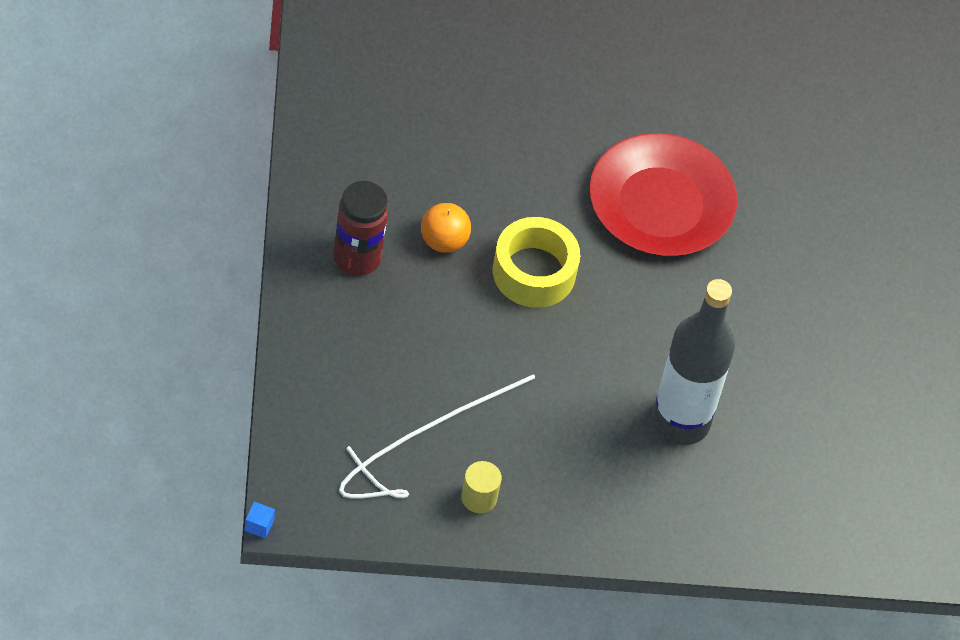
1. Is the cylinder located at [481, 487] less than 28 ft away from where the picture was taken?
yes
2. Can you estimate how far the block located at [259, 520] is from the bottle located at [695, 370]?
Looks like 1.8 ft.
3. What depth would a depth sensor at the camera report for the jar located at [360, 228]?
It's 14.2 ft away.
4. In this picture, how far from the camera is the bottle located at [695, 370]?
13.7 ft or so.
5. If I'm looking through this camera, how far away is pixel [708, 156]?
About 14.9 ft from the camera.
